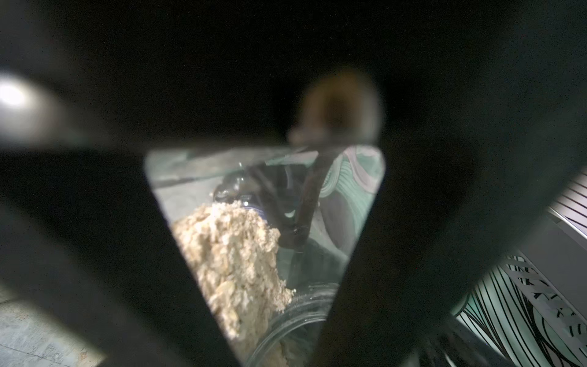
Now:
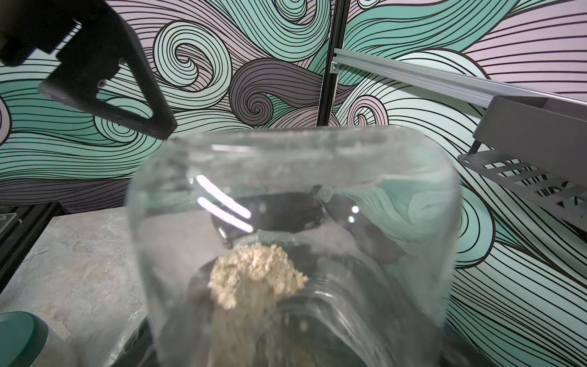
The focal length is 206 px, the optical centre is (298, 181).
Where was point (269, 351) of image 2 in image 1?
moved
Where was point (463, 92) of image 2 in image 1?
hidden
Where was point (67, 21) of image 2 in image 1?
moved
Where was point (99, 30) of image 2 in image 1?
moved
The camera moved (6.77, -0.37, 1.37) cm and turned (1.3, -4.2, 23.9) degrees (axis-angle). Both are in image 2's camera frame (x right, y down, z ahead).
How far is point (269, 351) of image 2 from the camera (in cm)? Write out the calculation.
Match in image 1: it moved, so can't triangulate
Depth by eye ≈ 6.2 cm
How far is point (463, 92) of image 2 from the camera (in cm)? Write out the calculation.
Match in image 1: hidden, so can't triangulate
Depth by eye ≈ 30.9 cm
